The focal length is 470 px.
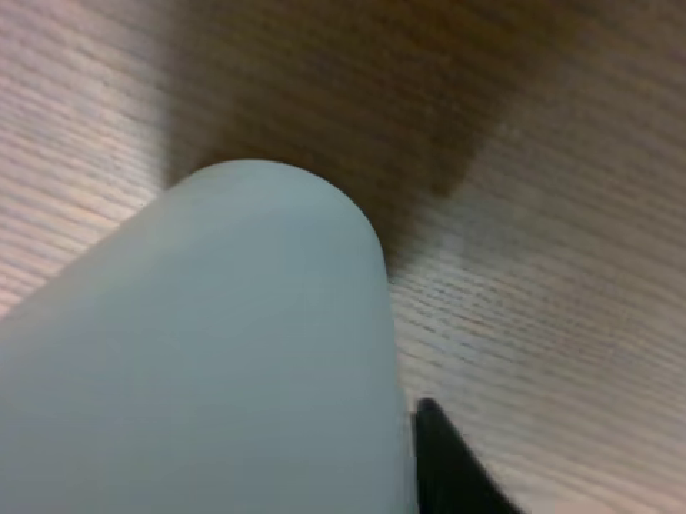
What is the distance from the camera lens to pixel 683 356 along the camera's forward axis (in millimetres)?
126

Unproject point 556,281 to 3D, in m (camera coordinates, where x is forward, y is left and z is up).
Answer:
(0.117, -0.056, -0.006)

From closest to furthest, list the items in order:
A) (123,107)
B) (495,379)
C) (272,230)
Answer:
(272,230)
(123,107)
(495,379)

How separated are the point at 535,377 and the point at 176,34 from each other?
131mm

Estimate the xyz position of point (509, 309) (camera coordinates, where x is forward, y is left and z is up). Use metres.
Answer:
(0.124, -0.046, -0.014)

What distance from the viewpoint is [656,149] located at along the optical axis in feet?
0.306

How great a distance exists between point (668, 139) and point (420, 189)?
53 millimetres

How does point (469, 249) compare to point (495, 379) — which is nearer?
point (469, 249)

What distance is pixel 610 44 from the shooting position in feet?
0.273

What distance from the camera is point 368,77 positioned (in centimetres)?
9.4

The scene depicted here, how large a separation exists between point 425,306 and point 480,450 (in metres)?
0.073

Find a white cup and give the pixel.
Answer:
(200, 356)

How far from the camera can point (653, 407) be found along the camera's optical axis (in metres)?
0.140

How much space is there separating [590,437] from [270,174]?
0.139 m

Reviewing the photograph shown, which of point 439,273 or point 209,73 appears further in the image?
point 439,273

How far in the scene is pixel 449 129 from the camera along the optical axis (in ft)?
0.319

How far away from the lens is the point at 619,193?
10.0 centimetres

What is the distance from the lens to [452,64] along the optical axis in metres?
0.090
